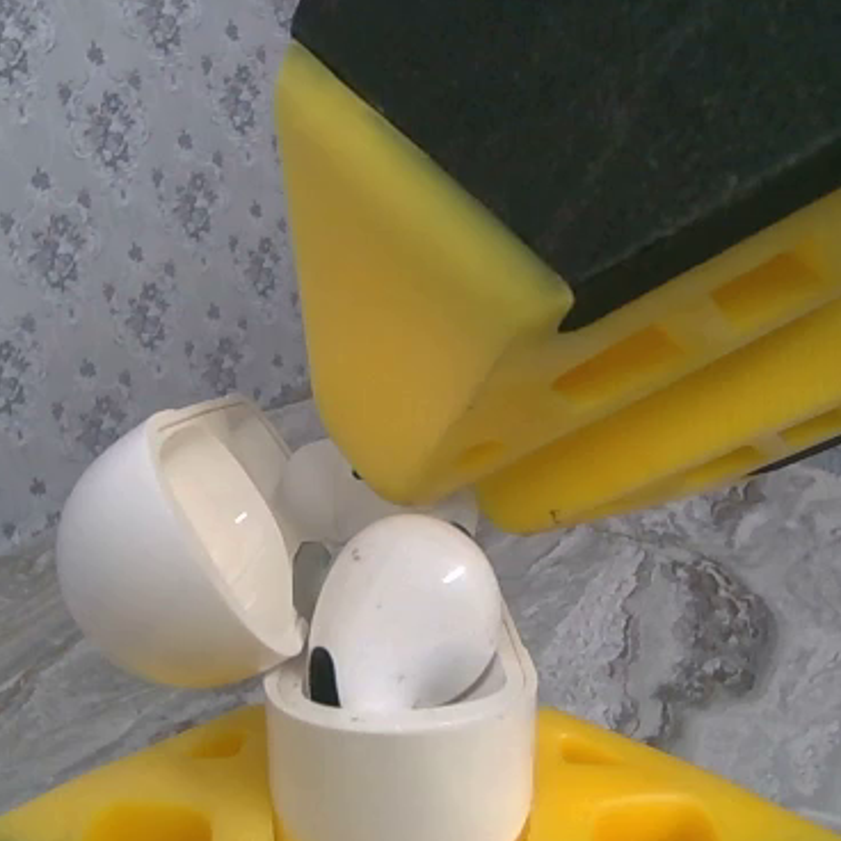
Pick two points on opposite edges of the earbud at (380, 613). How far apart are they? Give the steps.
Real span ≈ 1.5 cm
Endpoints: (314, 613), (501, 613)
Span in pixels = 501 - 314 = 187 px
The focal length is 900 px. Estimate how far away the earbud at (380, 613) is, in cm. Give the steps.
Distance from the camera = focal length * real span / span in pixels = 900 * 1.5 / 187 = 7.2 cm
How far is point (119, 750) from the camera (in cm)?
42.2
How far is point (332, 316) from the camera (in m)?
0.08
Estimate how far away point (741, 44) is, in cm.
5.2
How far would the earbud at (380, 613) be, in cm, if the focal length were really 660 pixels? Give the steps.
Distance from the camera = focal length * real span / span in pixels = 660 * 1.5 / 187 = 5.3 cm
